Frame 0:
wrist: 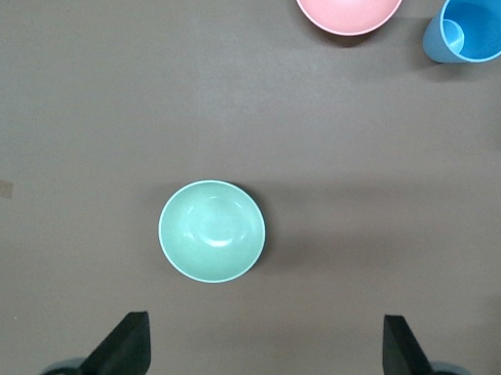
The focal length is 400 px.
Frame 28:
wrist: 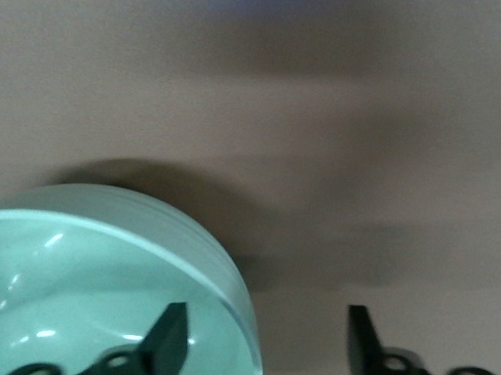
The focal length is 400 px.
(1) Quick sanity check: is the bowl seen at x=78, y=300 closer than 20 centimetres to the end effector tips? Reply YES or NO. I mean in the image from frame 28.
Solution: YES
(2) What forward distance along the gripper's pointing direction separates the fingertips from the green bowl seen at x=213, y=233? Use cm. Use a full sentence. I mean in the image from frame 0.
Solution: In the gripper's forward direction, the gap from the tips to the green bowl seen at x=213, y=233 measures 39 centimetres.
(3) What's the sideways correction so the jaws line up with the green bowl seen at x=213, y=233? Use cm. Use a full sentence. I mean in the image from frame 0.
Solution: Lining my fingers up with the green bowl seen at x=213, y=233 takes a sideways move of 10 centimetres to the left.
